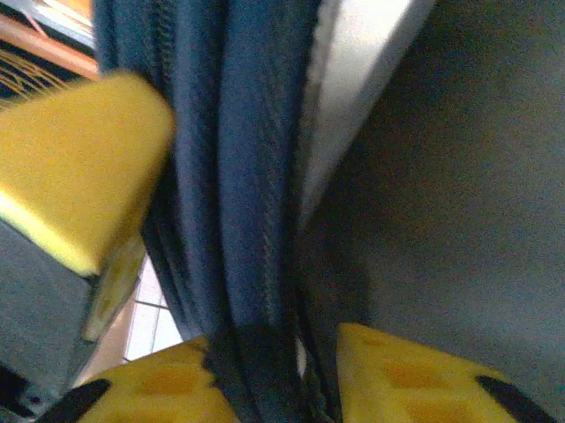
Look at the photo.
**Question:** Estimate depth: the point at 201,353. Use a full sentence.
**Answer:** The estimated depth of the point at 201,353 from the camera is 7.4 cm.

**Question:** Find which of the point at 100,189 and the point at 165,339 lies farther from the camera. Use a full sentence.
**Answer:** Comparing how far the point at 100,189 and the point at 165,339 are from the camera, the farther is the point at 165,339.

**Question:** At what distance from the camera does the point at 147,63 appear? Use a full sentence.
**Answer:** The camera sees the point at 147,63 at a depth of 7.4 cm.

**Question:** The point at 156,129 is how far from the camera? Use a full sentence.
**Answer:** Relative to the camera, the point at 156,129 sits at a depth of 7.4 cm.

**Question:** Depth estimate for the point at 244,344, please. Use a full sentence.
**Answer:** Relative to the camera, the point at 244,344 sits at a depth of 7.8 cm.

